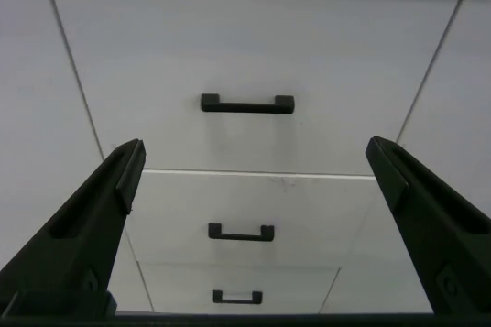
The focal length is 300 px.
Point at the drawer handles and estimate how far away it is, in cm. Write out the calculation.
Position in the image: (248, 105)
Edge pixels: (200, 102), (294, 104)
Apparent size = √((294 - 200)² + (104 - 102)²) = 94 px
Physical size ≈ 9.6 cm
Depth = focal length · physical size / apparent size = 300 · 9.6 / 94 = 30.6 cm
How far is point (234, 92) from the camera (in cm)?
32.0
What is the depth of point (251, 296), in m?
0.582
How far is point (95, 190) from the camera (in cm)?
9.9
